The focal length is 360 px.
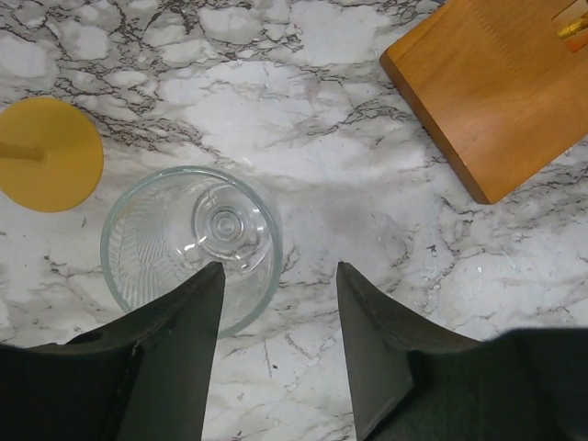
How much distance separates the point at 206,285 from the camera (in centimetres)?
11.6

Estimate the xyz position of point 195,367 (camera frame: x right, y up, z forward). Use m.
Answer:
(-0.029, -0.041, 0.102)

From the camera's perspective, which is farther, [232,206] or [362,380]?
[232,206]

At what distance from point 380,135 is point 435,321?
138 mm

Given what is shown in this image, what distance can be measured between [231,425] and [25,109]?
0.26 meters

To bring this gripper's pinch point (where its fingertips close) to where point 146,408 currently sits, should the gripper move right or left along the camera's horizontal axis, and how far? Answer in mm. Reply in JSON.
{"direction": "left", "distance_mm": 23}

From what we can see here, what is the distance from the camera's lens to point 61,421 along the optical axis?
5.0 cm

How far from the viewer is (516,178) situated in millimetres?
229

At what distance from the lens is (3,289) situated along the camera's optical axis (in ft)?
0.81

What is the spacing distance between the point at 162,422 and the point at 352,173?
0.648 feet

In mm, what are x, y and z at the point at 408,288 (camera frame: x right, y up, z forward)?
(79, -45, 256)

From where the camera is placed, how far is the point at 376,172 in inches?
9.70

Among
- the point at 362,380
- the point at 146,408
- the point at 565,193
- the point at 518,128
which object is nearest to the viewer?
the point at 146,408

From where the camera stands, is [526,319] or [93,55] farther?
[526,319]

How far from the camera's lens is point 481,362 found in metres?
0.04

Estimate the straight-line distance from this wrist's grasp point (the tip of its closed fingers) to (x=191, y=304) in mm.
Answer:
54

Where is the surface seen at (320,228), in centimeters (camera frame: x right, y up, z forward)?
(1.6, -0.2, 24.9)

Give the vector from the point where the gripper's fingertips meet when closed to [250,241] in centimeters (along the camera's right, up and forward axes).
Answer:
(-2.5, 0.8, 9.5)

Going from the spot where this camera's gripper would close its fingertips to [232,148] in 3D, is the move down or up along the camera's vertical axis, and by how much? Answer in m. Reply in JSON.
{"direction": "up", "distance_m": 0.070}

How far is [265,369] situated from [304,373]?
2.9cm

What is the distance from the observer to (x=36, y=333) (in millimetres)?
250

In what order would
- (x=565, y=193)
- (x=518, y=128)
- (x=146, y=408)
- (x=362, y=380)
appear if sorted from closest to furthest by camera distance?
(x=146, y=408) < (x=362, y=380) < (x=518, y=128) < (x=565, y=193)

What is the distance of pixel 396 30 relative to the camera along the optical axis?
0.24 m

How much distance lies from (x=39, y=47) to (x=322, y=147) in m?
0.19

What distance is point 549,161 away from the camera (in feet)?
0.75

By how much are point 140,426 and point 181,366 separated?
0.02 meters

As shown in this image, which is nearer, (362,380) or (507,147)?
(362,380)
